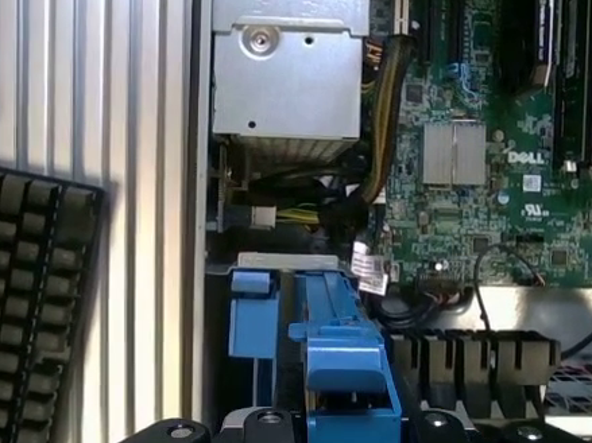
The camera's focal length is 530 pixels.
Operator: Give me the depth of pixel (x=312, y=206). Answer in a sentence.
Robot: The range from the camera to pixel (x=312, y=206) is 31.2 cm.
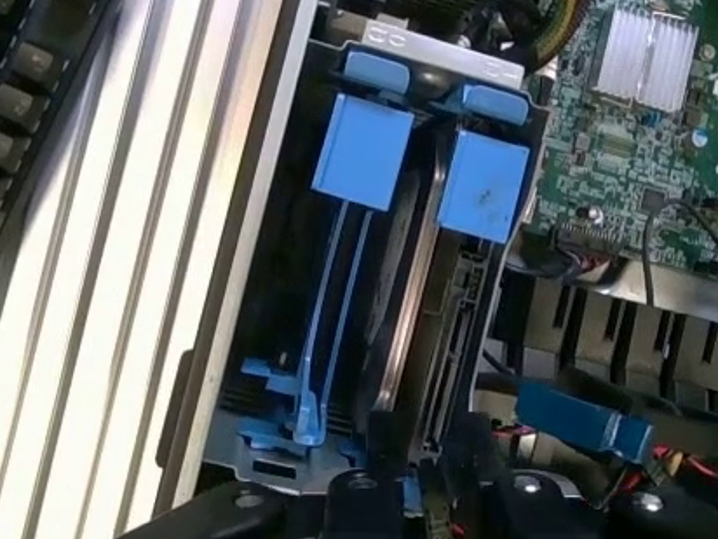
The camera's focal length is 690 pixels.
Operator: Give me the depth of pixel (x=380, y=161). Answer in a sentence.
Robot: The range from the camera to pixel (x=380, y=161) is 17.8 cm.
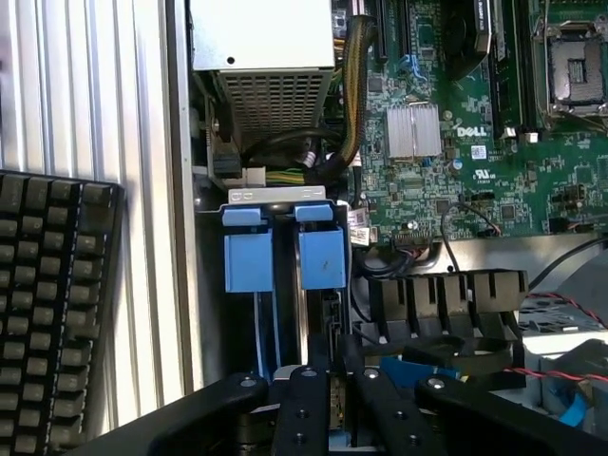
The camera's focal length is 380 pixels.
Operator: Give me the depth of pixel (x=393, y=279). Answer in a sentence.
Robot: The range from the camera to pixel (x=393, y=279) is 24.2 cm.
